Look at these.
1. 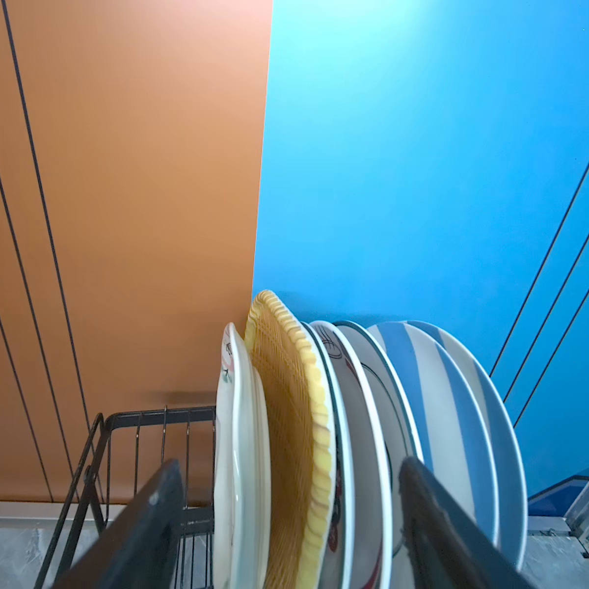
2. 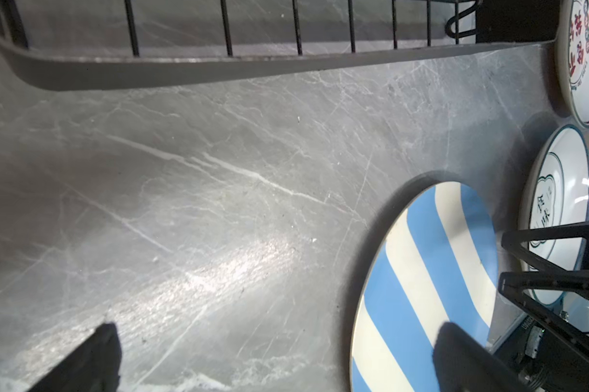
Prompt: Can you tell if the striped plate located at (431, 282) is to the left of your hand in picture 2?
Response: Nope

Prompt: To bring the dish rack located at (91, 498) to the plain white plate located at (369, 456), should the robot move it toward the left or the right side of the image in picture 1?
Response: Right

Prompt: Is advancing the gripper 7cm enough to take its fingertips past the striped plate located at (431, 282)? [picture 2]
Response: Nope

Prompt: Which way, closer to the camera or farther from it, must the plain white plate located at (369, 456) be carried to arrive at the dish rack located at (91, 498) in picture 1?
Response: Farther

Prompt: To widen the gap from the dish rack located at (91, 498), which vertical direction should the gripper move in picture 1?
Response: Up

